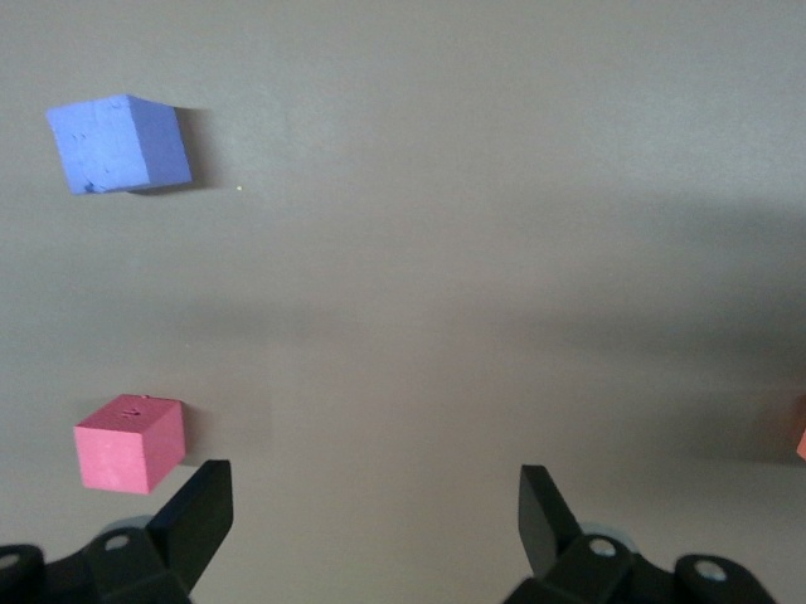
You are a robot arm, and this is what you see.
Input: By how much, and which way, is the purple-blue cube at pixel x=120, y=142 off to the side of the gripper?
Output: Left: 18.8 centimeters
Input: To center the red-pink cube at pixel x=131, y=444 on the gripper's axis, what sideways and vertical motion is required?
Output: Left: 21.8 centimeters, down: 7.2 centimeters
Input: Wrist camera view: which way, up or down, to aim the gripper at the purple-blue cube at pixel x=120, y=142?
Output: Up
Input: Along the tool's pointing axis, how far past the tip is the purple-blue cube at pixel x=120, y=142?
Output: 18.4 centimeters
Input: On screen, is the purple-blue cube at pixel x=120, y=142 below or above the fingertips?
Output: Above
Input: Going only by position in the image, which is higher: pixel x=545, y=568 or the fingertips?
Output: The fingertips
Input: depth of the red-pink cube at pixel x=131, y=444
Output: 40.0 centimeters
